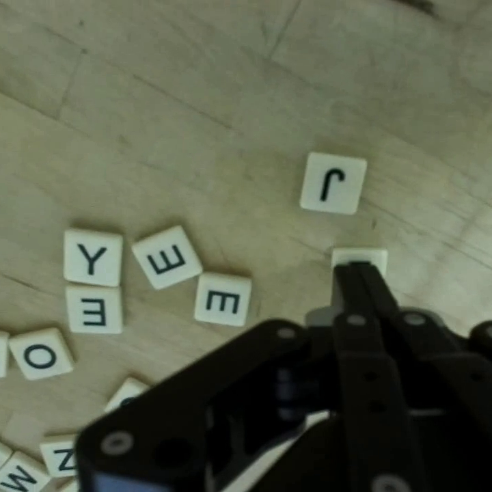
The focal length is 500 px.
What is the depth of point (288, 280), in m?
0.179
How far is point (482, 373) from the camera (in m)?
0.098
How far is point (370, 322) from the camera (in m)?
0.126
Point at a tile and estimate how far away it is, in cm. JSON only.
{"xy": [166, 255], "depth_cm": 17.0}
